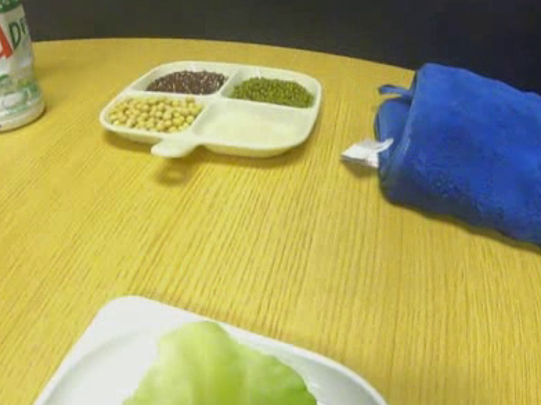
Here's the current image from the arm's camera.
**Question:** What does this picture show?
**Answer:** A wooden table holds a white divided tray of beans and grains, a folded blue towel, a white dish with a green leaf on it, and part of a container at the left edge.

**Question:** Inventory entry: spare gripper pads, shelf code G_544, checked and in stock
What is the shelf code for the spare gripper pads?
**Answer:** The shelf code is G_544.

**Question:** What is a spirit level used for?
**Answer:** It is used to check whether a surface is perfectly horizontal or vertical.

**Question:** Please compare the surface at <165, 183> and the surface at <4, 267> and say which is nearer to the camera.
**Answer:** The surface at <4, 267>.

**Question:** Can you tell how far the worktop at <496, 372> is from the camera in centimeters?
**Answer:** 17.8 cm.

